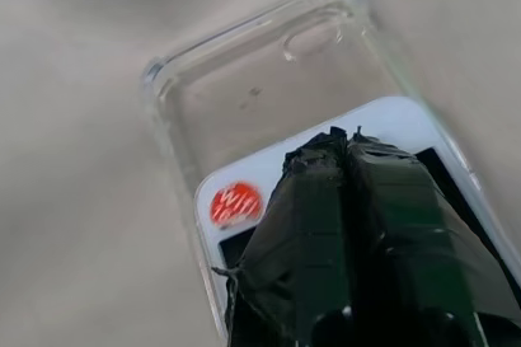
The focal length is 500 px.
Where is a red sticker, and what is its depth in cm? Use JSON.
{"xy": [238, 202], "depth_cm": 10.5}
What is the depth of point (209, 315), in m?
0.103
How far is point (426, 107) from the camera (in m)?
0.114
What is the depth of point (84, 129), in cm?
12.1
